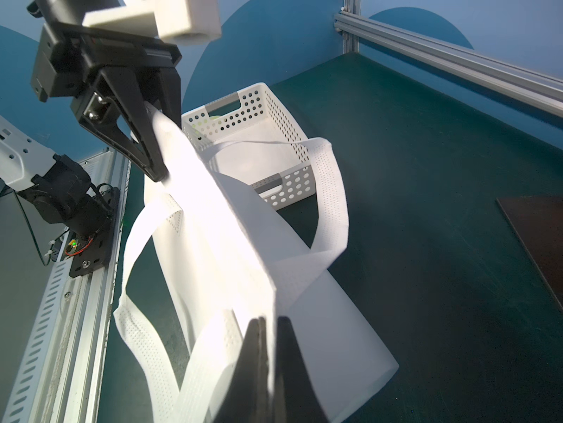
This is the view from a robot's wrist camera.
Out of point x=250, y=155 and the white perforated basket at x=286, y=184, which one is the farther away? Point x=250, y=155.
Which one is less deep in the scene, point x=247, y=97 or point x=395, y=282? Point x=395, y=282.
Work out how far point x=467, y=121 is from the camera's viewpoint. 46.7 centimeters.
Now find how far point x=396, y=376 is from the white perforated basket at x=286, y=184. 24.7 centimeters.
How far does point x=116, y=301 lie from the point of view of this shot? 36.1 centimeters.
